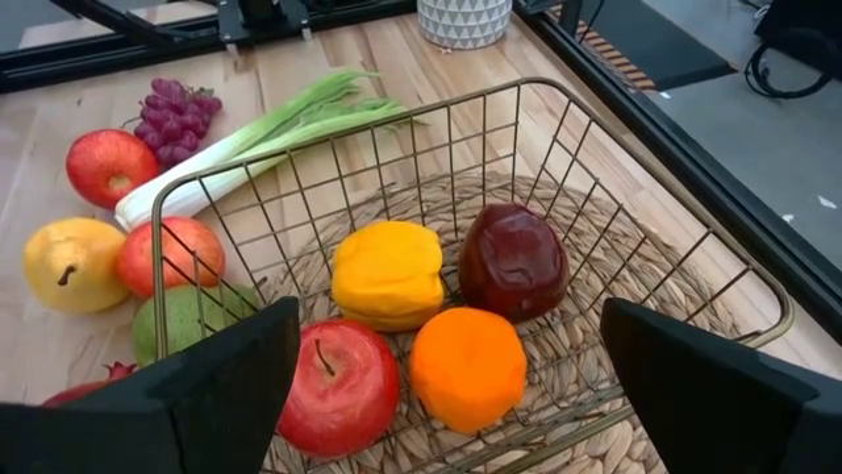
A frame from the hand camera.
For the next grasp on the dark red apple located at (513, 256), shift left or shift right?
Right

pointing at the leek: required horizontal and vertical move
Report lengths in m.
0.123 m to the left; 0.019 m up

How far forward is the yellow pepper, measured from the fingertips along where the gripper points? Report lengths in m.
About 0.156 m

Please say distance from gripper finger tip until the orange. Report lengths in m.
About 0.153 m

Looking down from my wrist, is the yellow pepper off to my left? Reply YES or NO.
YES

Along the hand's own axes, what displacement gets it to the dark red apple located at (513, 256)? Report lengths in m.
0.053 m to the right; 0.054 m down; 0.166 m forward

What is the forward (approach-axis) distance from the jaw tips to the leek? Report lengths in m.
About 0.378 m

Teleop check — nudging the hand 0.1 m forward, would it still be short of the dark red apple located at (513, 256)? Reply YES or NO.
YES

